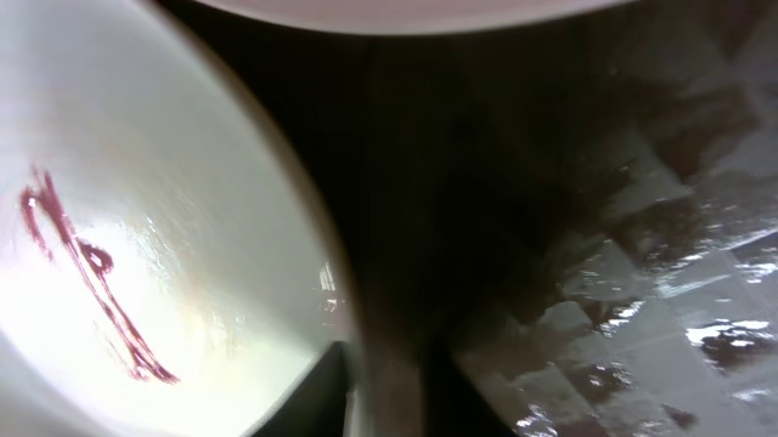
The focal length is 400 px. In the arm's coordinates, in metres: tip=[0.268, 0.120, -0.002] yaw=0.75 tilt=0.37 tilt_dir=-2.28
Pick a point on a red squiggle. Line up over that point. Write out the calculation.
Red squiggle: pixel (41, 198)
Spot straight below the gripper: (393, 343)
Offset right in the image ~ -0.101 m
Offset up in the image ~ 0.028 m
Image right, in the arm's axes = (cos(yaw), sin(yaw)) = (cos(0.75), sin(0.75)) = (0.732, 0.682)
Image up, in the arm's axes = (-sin(yaw), cos(yaw)) = (-0.682, 0.732)
Move = offset right * image right + offset up * image up = -0.101 * (0.732, 0.682) + 0.028 * (-0.682, 0.732) = (-0.093, -0.048) m
Target = tip + move = (0.268, 0.120) + (-0.093, -0.048) = (0.175, 0.072) m
Distance to move = sqrt((-0.093)**2 + (-0.048)**2) = 0.105 m
Lined up before the move (within 0.02 m)? 0.105 >= 0.02, so no
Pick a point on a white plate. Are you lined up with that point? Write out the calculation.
White plate: pixel (185, 189)
Spot straight below the gripper: (393, 343)
Offset right in the image ~ -0.051 m
Offset up in the image ~ 0.036 m
Image right, in the arm's axes = (cos(yaw), sin(yaw)) = (cos(0.75), sin(0.75)) = (0.732, 0.682)
Image up, in the arm's axes = (-sin(yaw), cos(yaw)) = (-0.682, 0.732)
Move = offset right * image right + offset up * image up = -0.051 * (0.732, 0.682) + 0.036 * (-0.682, 0.732) = (-0.062, -0.008) m
Target = tip + move = (0.268, 0.120) + (-0.062, -0.008) = (0.206, 0.112) m
Distance to move = sqrt((-0.062)**2 + (-0.008)**2) = 0.063 m
Lined up (within 0.02 m)? 0.063 >= 0.02, so no
